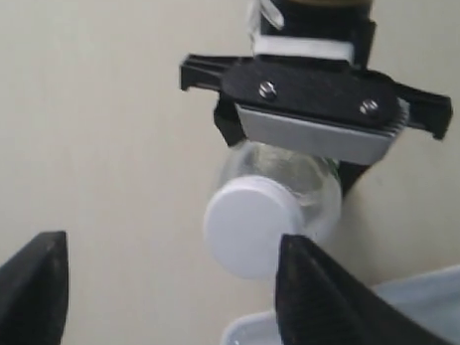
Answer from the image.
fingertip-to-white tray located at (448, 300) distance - 0.337 metres
